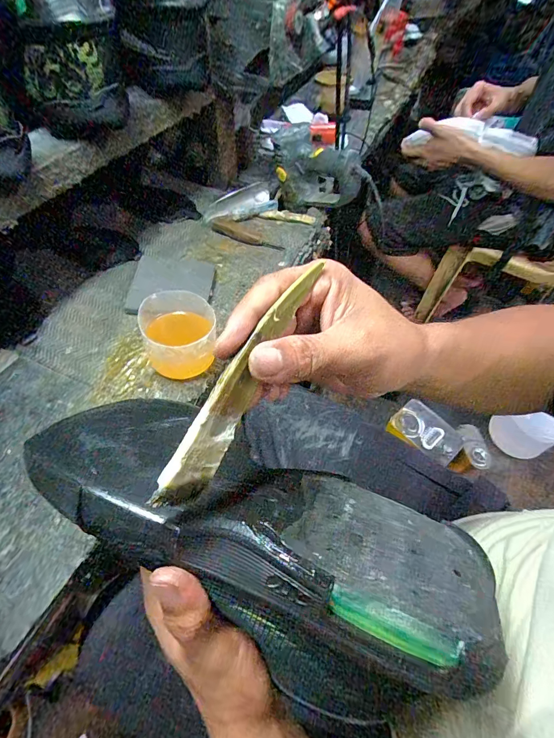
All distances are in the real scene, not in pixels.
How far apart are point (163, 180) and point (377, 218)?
0.61 m

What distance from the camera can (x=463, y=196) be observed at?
905 mm

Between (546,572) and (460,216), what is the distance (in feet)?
3.06

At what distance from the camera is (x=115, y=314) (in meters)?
0.53

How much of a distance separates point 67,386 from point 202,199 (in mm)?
428

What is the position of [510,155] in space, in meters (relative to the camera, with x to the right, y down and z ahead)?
(0.523, -0.477, 0.817)

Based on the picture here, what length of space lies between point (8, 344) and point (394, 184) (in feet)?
2.94

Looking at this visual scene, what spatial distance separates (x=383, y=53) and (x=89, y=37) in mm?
1198

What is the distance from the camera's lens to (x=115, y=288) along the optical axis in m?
0.57

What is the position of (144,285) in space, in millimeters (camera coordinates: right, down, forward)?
(-205, -129, 564)

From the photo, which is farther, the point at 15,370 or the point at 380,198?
the point at 380,198

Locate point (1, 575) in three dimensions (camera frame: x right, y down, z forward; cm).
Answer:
(-26.9, 20.2, 35.7)

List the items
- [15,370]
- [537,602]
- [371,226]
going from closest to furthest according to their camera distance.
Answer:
1. [537,602]
2. [15,370]
3. [371,226]

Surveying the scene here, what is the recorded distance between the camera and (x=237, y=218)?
690mm

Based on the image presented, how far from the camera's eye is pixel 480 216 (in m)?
0.95

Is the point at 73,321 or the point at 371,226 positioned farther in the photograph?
the point at 371,226

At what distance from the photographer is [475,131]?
2.586ft

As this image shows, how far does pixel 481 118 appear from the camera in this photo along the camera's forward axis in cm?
79.5

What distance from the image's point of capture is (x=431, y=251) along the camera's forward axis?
1.09 meters

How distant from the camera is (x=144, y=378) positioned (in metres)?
0.48

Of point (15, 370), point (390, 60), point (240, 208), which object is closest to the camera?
point (15, 370)

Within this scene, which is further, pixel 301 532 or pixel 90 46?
pixel 90 46

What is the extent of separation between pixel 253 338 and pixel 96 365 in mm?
389
